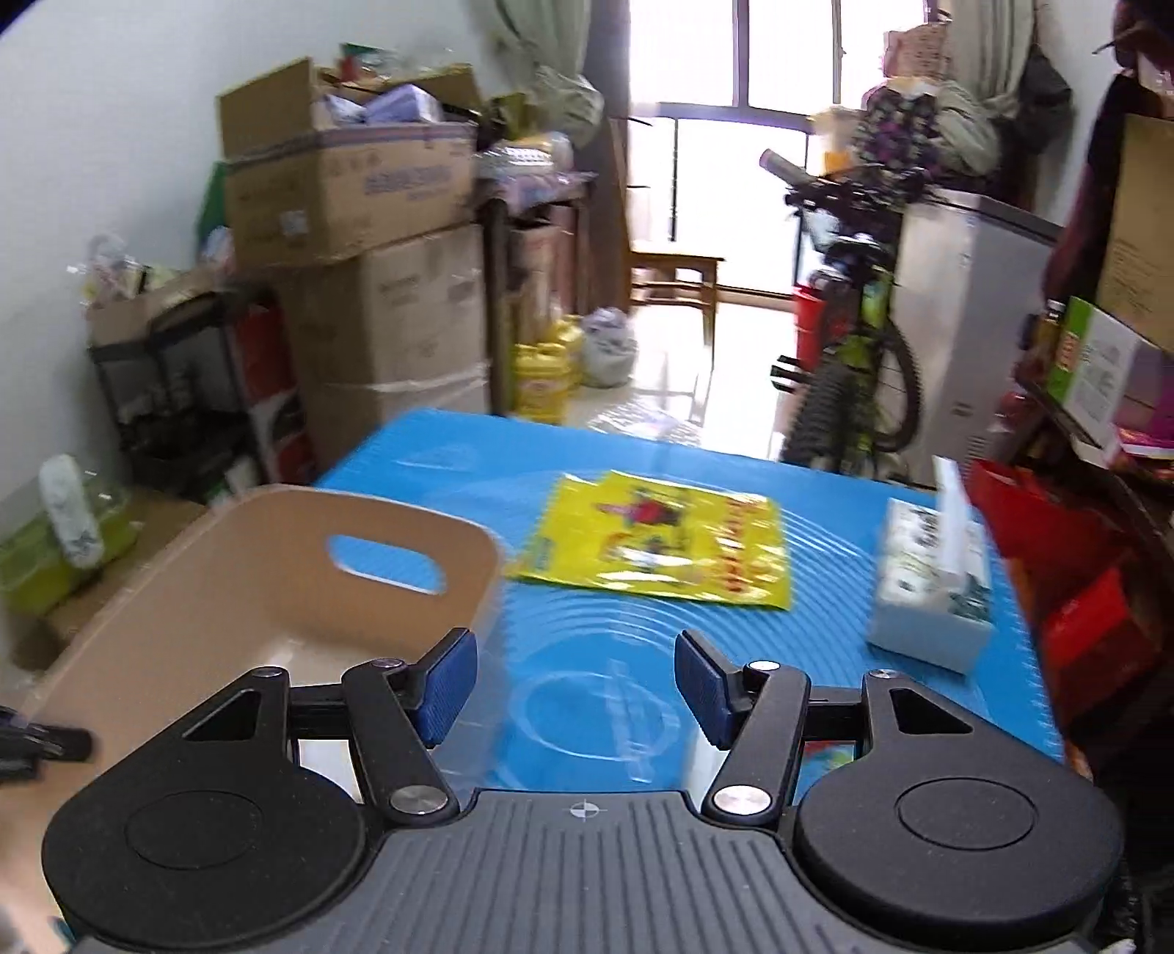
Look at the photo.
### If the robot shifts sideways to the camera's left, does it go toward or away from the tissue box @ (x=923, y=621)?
away from

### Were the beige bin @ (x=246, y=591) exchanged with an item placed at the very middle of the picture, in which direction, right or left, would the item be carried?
left

